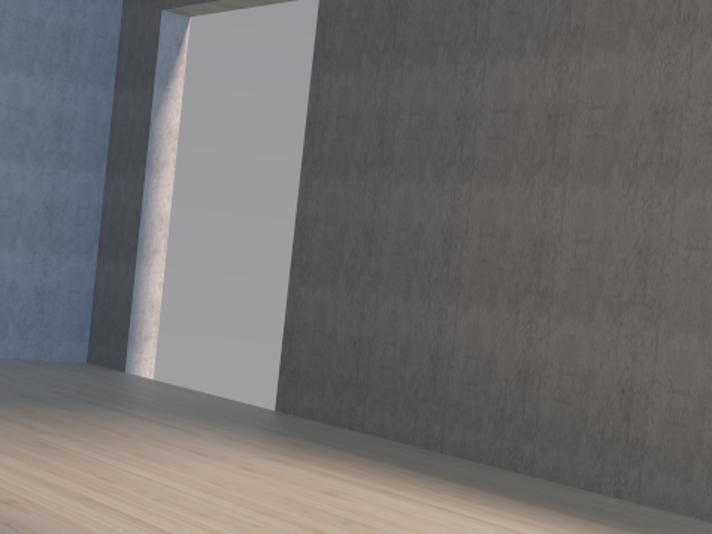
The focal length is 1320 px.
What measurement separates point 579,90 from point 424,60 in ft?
2.94

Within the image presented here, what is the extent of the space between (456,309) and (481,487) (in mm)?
1001

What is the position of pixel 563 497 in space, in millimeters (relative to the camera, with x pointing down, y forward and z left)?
(812, 4671, -728)

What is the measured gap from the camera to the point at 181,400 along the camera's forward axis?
6349 millimetres

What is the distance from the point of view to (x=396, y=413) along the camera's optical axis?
5708 millimetres

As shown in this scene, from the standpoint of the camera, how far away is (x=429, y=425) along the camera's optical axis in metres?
5.55

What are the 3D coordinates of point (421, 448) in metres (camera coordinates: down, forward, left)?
(0.76, 5.57, -0.28)

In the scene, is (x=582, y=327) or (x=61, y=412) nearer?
(x=582, y=327)

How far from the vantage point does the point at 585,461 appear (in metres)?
4.91

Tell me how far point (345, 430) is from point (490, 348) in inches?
36.1

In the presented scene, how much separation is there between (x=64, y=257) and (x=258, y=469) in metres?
3.52

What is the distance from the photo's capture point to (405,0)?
5.90m

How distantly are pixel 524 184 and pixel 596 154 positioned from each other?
1.18 feet

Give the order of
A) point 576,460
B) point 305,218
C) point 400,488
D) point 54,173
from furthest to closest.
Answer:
point 54,173
point 305,218
point 576,460
point 400,488

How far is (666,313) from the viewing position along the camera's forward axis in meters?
4.70

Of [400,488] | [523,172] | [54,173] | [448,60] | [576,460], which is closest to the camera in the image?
[400,488]

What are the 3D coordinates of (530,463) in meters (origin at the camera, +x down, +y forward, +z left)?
(0.76, 5.11, -0.67)

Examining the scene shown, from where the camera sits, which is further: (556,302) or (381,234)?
(381,234)

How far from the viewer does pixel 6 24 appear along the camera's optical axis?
289 inches

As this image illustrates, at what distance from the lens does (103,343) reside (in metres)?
7.67

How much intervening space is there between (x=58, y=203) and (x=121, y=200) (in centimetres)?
37

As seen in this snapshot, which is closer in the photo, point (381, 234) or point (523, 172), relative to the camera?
point (523, 172)

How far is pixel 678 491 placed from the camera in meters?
4.59
